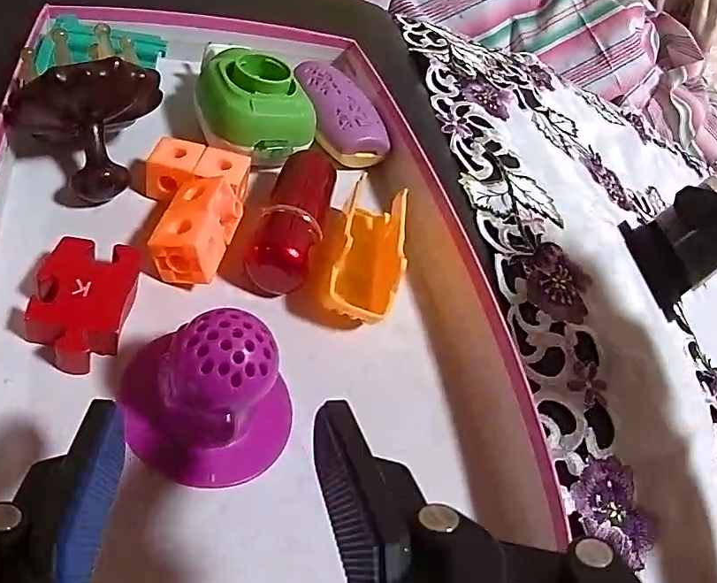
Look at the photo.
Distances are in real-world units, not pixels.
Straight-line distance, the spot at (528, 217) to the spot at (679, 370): 14.6cm.
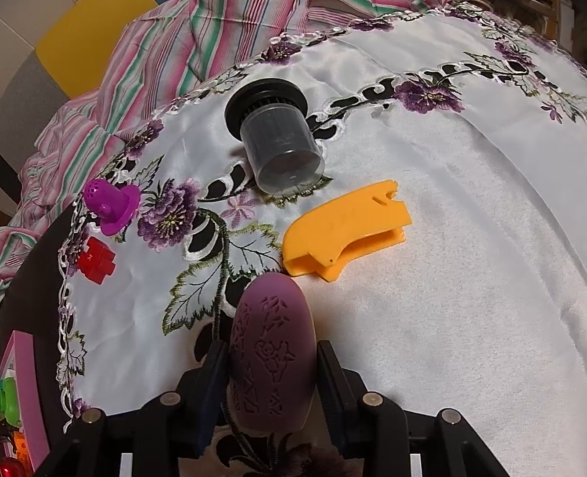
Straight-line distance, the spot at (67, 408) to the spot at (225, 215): 23.1cm.
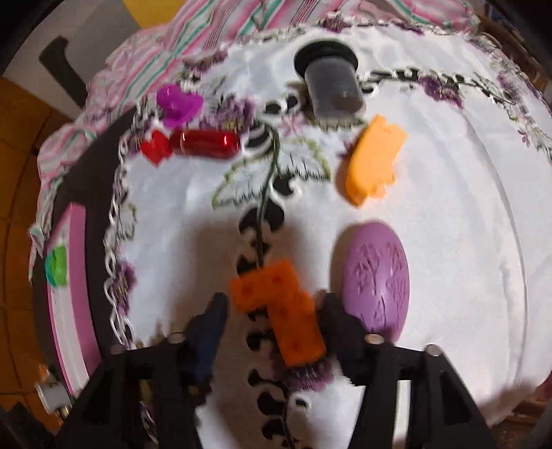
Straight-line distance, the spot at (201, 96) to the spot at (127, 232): 17.3cm.
